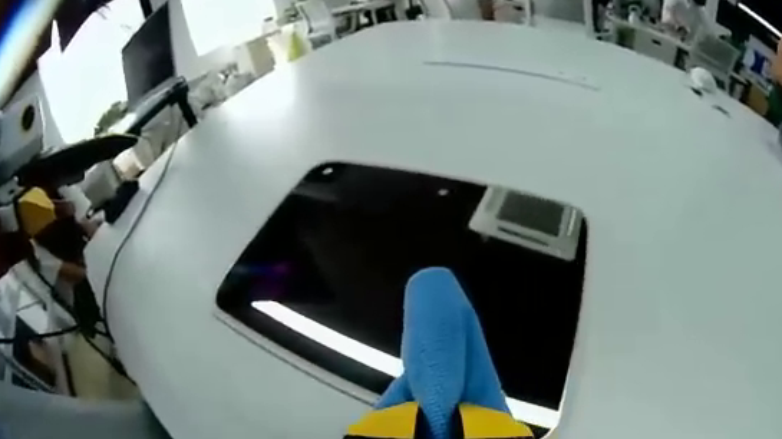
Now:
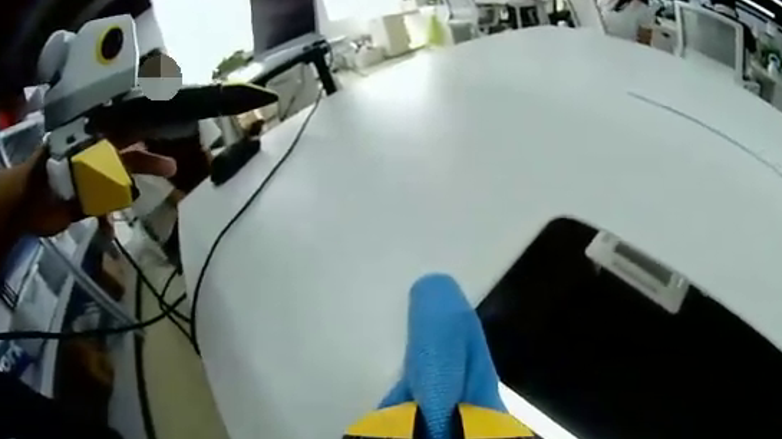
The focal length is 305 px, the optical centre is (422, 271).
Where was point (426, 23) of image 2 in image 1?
[288, 41]
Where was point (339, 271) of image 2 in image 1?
[189, 244]
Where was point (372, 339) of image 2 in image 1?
[205, 273]
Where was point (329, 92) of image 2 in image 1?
[191, 125]
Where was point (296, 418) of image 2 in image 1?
[167, 339]
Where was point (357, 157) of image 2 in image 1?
[204, 171]
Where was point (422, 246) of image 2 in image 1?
[236, 211]
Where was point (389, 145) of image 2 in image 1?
[224, 156]
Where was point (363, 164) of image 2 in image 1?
[207, 174]
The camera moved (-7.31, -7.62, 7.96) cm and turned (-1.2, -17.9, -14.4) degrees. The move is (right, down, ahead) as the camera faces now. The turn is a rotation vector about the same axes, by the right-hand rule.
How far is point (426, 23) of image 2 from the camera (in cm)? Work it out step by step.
In image 1: (288, 41)
Lens distortion: too large to triangulate
Estimated depth: about 301.7 cm
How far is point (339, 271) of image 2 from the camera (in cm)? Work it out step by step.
In image 1: (189, 244)
Lens distortion: too large to triangulate
Estimated depth: about 20.3 cm
